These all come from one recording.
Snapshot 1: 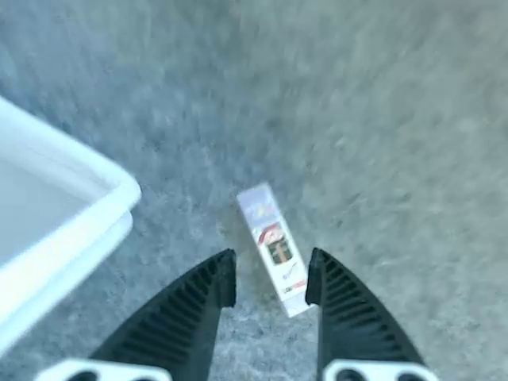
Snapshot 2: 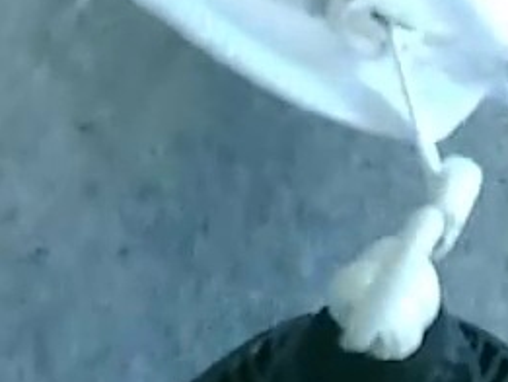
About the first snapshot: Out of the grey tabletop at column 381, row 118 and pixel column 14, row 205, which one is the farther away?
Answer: The farther one is the grey tabletop at column 381, row 118.
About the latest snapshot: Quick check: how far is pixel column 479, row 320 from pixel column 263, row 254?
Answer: I get 5.6 centimeters.
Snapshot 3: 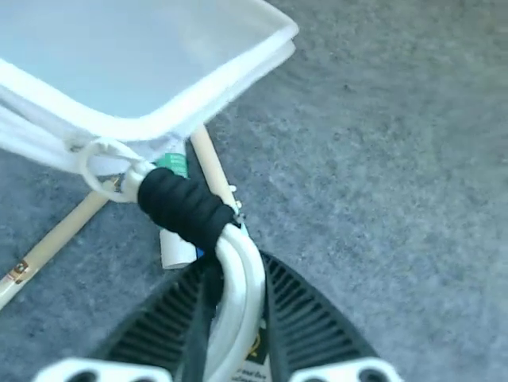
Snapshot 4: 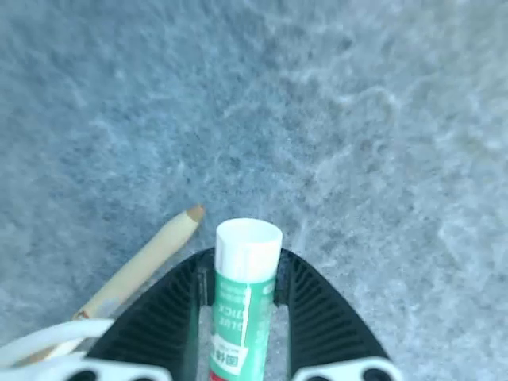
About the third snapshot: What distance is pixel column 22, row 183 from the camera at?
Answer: Estimated at 22.1 centimeters.
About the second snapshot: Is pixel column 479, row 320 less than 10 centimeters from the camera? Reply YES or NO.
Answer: NO.
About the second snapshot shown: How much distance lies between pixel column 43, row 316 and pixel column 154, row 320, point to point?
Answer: Estimated: 2.2 centimeters.
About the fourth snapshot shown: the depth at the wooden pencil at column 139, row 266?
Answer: The camera is 14.6 centimeters from the wooden pencil at column 139, row 266.
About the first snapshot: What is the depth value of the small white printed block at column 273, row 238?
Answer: Roughly 16.0 centimeters.
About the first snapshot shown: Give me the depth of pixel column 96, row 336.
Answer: 15.6 centimeters from the camera.
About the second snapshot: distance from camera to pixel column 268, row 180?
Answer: I'd say 22.3 centimeters.
